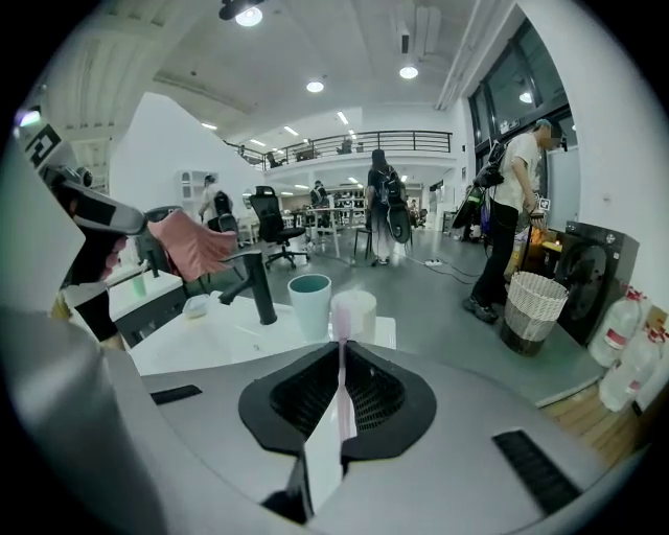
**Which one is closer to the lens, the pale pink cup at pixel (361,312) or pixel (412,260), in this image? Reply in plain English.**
It's the pale pink cup at pixel (361,312).

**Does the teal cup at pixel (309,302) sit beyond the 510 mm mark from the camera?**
no

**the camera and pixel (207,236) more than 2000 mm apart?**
no

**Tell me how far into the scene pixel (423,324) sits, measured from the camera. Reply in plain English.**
Estimated at 984 mm.

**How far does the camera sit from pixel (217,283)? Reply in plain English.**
I'd estimate 1643 mm.

